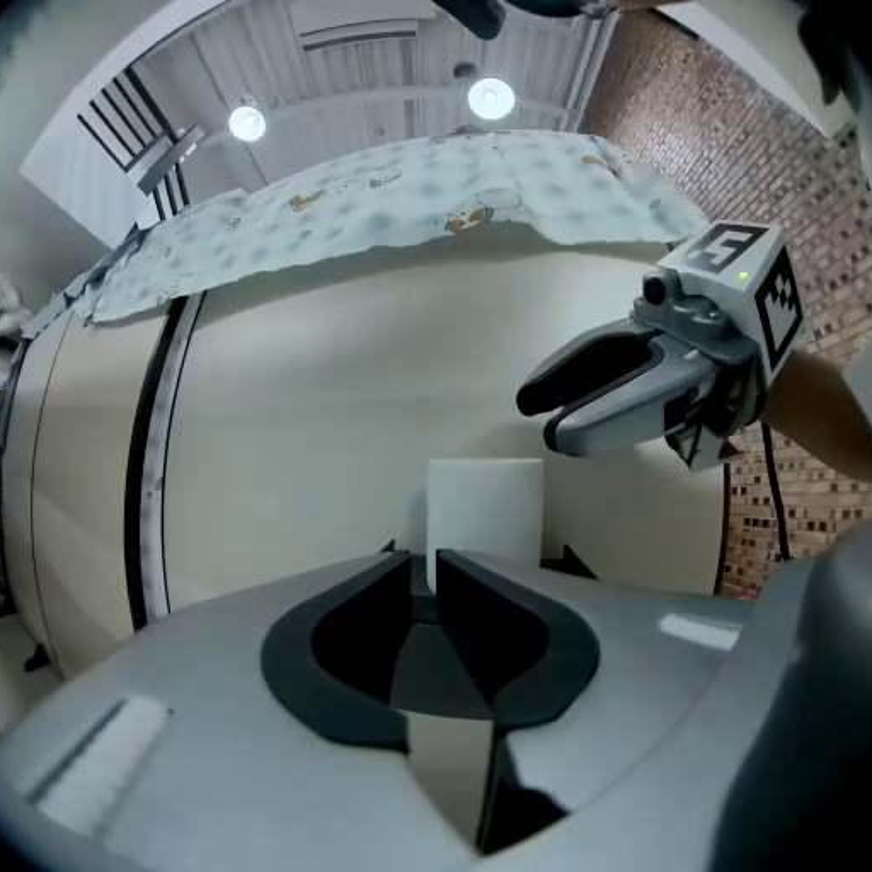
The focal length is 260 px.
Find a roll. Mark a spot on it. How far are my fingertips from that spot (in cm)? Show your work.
Where the fingertips would meet: at (434, 548), depth ≈ 11.0 cm
Roll: at (484, 506), depth ≈ 17.8 cm
Forward = object depth - fingertip depth = 17.8 - 11.0 = 6.8 cm
Right of the fingertips ≈ 4.1 cm
Down from the fingertips ≈ 0.1 cm
Distance = √(forward² + right² + down²) = √(6.8² + 4.1² + 0.1²) = 7.9 cm
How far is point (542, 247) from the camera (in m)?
0.279
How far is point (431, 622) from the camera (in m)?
0.149
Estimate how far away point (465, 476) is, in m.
0.184
